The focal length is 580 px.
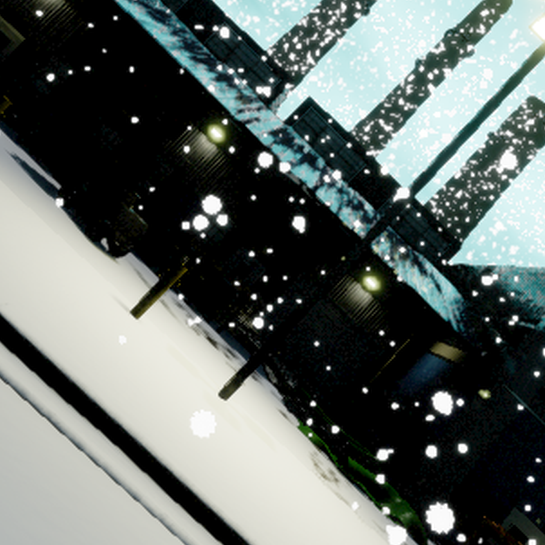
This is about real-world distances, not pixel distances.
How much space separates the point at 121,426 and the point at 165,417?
1205 millimetres

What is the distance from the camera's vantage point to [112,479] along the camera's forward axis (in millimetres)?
5018

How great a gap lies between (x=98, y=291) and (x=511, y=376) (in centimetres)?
1445

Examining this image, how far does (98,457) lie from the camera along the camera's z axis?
5.01 m

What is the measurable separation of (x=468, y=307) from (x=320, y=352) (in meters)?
6.92

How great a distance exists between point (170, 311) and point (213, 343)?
201cm

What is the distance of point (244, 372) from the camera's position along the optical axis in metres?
10.1

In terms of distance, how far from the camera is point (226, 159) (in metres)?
25.1

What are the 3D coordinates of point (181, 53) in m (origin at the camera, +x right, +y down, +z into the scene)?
(-3.25, -7.89, 20.14)

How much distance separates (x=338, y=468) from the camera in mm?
15137

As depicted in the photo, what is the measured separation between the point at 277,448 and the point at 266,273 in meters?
15.5

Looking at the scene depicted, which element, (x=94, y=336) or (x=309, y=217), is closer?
(x=94, y=336)

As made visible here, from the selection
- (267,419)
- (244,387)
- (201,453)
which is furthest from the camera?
(244,387)

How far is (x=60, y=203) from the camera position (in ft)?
34.5

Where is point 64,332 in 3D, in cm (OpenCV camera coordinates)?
(-220, 61, 621)

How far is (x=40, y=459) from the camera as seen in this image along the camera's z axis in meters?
4.36

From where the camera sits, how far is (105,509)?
4.53 metres

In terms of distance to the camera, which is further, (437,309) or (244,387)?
(437,309)

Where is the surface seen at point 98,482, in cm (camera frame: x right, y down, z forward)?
(-138, 165, 478)

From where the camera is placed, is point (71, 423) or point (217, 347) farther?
point (217, 347)

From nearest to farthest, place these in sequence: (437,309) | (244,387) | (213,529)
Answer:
1. (213,529)
2. (244,387)
3. (437,309)

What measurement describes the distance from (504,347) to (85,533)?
64.5 ft

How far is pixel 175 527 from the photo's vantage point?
5.08 meters
